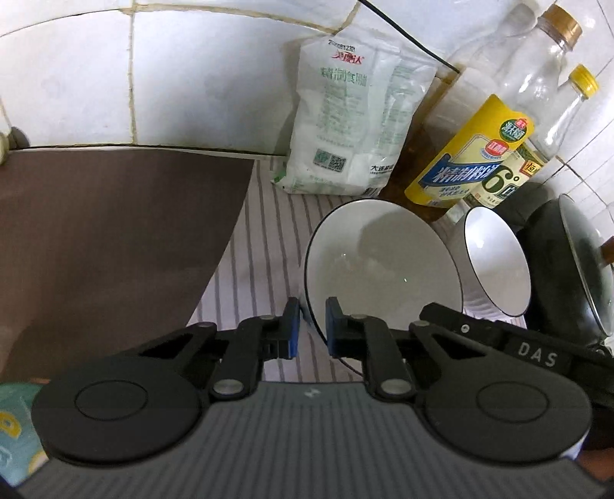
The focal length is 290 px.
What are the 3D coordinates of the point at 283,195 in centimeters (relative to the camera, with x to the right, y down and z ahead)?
(-2.3, -3.7, 25.2)

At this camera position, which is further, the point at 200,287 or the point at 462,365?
the point at 200,287

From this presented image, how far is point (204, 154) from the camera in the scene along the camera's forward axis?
0.807 feet

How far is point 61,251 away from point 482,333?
278 millimetres

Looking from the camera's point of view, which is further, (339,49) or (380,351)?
(339,49)

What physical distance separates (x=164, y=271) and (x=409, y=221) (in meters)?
0.177

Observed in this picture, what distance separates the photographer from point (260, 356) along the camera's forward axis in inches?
3.10

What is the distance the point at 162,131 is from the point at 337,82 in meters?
0.157

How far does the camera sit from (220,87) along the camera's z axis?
7.82 inches

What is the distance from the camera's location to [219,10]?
5.52 inches

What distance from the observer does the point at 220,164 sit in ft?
0.796

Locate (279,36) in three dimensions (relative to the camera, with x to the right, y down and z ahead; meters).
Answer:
(-0.021, -0.143, 0.168)

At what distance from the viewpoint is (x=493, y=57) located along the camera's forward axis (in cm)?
16.3

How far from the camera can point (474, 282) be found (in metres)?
0.212

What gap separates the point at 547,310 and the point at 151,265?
18.14 inches

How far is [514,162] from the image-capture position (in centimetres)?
23.5

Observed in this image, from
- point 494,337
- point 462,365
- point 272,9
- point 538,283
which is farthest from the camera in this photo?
point 538,283

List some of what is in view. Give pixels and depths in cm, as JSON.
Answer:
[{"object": "striped cloth", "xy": [265, 246], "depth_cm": 22.1}, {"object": "salt bag", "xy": [353, 127], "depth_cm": 20.3}, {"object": "brown mat", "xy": [108, 238], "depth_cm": 17.5}]
